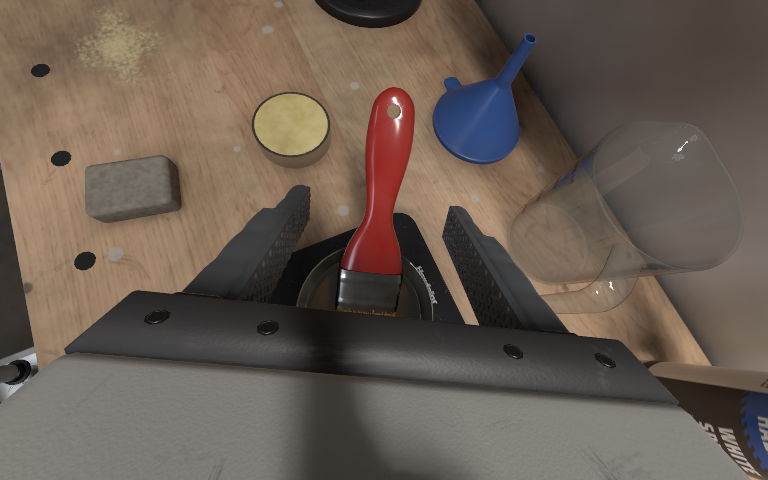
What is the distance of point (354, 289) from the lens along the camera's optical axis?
24.2 centimetres

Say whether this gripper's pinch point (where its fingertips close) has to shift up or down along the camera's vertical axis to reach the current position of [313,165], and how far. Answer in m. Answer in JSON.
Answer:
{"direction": "up", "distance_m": 0.068}

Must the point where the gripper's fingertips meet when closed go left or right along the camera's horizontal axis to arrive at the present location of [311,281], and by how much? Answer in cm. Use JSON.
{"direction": "left", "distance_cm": 5.7}

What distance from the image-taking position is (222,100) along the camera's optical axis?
0.366 meters

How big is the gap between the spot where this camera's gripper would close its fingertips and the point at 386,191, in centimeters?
1.7

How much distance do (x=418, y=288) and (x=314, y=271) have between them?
0.090 m

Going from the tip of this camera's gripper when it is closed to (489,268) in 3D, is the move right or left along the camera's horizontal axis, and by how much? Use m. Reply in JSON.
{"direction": "right", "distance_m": 0.050}

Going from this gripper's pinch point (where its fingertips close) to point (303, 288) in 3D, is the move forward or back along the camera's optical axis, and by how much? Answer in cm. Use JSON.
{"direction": "forward", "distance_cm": 2.8}

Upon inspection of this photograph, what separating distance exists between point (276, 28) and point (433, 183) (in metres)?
0.293

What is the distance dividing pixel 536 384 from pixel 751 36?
13.83 inches

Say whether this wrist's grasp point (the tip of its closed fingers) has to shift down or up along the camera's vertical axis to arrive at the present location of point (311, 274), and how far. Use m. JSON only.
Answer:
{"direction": "down", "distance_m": 0.045}

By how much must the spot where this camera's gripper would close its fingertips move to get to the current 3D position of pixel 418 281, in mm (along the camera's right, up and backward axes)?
(32, -53, -51)

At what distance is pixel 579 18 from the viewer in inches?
13.44

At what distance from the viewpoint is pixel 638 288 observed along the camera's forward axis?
36.2cm

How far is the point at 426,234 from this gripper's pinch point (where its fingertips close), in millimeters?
152

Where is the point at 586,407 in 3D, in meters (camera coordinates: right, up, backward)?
(0.041, -0.034, -0.063)

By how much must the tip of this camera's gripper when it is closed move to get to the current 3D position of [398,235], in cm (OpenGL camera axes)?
(1.9, -1.4, -11.9)

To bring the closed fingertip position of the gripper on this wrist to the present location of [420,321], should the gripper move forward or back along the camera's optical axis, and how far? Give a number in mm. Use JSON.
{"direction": "back", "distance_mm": 128}

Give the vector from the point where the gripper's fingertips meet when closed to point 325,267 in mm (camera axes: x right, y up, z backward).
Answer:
(-47, -42, -57)

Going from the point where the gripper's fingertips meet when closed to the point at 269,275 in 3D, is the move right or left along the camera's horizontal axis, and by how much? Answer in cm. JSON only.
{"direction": "left", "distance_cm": 4.4}
